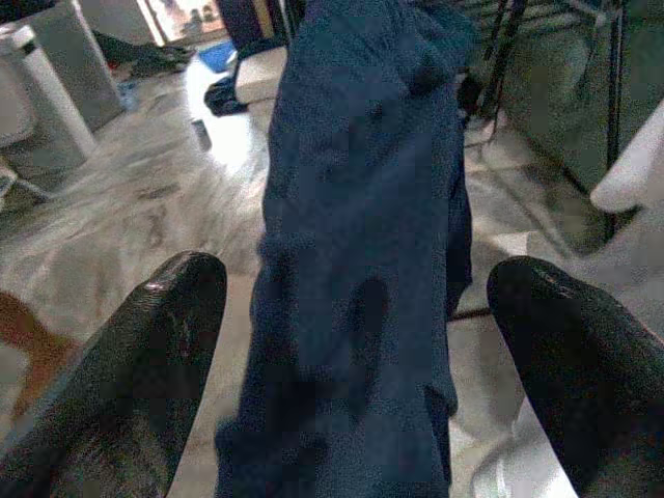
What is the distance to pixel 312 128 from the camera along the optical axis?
0.165m

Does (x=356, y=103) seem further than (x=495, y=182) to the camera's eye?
No

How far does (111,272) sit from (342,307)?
1.235 metres

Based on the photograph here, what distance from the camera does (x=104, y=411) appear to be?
0.055 metres

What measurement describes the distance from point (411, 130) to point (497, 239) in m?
0.892

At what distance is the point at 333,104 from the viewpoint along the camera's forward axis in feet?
0.551

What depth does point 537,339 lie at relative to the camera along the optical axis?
0.268 feet

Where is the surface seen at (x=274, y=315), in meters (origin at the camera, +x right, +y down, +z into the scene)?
(-0.023, 0.025, 0.158)

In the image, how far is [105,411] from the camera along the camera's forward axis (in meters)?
0.055

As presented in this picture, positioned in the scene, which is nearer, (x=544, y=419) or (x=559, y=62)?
(x=544, y=419)

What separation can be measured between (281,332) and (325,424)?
1.72 inches

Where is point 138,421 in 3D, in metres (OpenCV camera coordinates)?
(-0.029, 0.025, 0.061)

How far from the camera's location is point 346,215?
176mm

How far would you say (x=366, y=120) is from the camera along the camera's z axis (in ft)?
0.586

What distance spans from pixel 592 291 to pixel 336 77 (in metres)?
0.130

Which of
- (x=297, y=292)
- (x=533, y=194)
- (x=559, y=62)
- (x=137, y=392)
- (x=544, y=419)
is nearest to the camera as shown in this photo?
(x=137, y=392)

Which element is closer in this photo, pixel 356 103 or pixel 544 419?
pixel 544 419

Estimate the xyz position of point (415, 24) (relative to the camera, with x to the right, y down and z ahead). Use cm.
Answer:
(4.0, -11.1, 20.6)

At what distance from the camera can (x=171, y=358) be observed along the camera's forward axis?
0.234 ft

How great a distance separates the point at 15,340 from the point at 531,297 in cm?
112.2

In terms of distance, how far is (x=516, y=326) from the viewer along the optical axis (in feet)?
0.299

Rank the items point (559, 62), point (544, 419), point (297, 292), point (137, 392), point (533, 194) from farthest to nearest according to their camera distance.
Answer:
point (533, 194) → point (559, 62) → point (297, 292) → point (544, 419) → point (137, 392)

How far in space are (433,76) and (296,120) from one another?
0.087 metres
